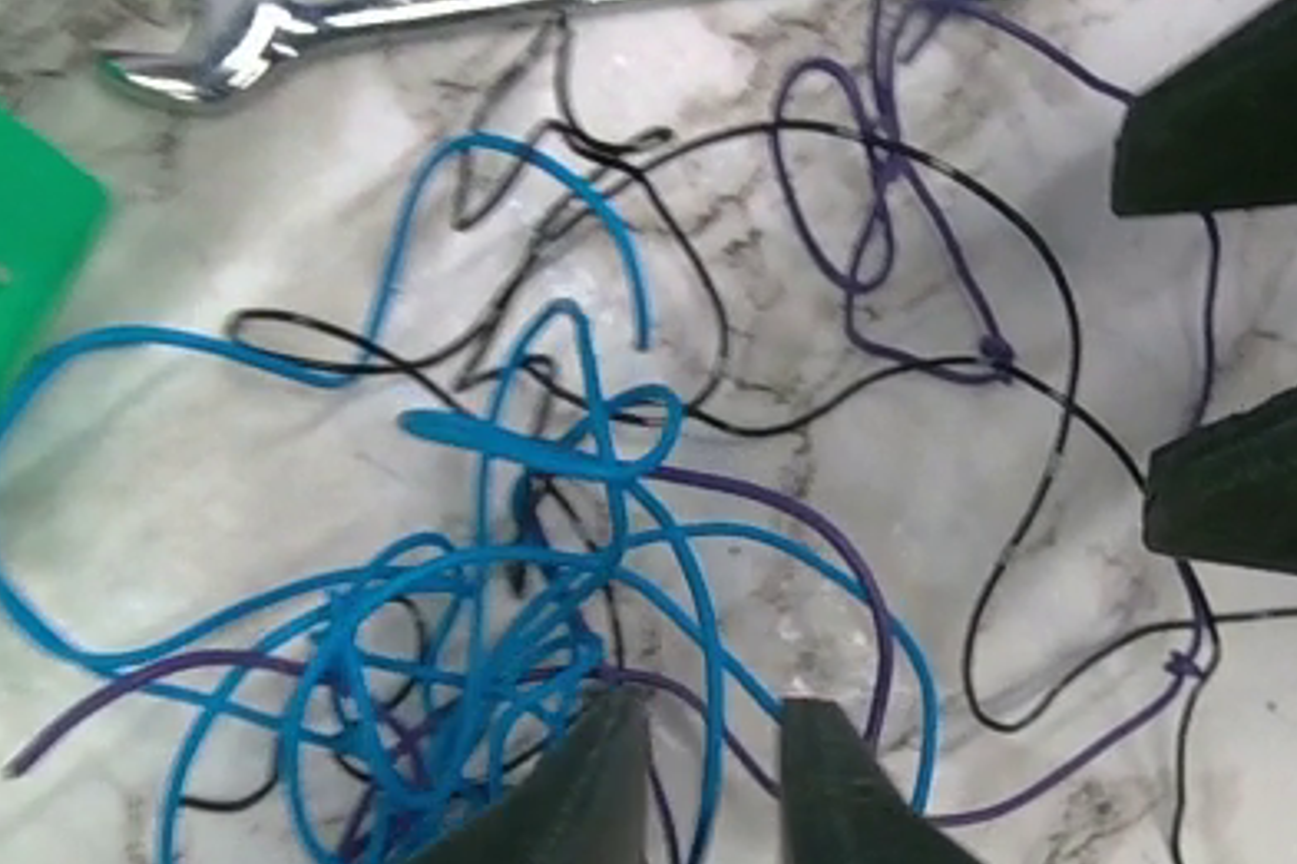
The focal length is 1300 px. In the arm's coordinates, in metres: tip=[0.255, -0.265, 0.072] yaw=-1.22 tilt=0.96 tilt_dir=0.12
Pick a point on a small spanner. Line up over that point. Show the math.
Small spanner: pixel (263, 8)
Spot straight below the gripper: (624, 706)
Gap right in the picture ≈ -0.054 m
Gap up in the picture ≈ 0.100 m
Picture right, in the arm's axes = (cos(yaw), sin(yaw)) = (cos(-1.22), sin(-1.22)) = (0.344, -0.939)
Picture up, in the arm's axes = (-sin(yaw), cos(yaw)) = (0.939, 0.344)
Move = gap right * picture right + gap up * picture up = -0.054 * (0.344, -0.939) + 0.100 * (0.939, 0.344) = (0.075, 0.085) m
Target = tip + move = (0.255, -0.265) + (0.075, 0.085) = (0.330, -0.180) m
Length of the move = sqrt(0.075^2 + 0.085^2) = 0.113 m
Lined up before the move (within 0.02 m)? 0.113 >= 0.02, so no
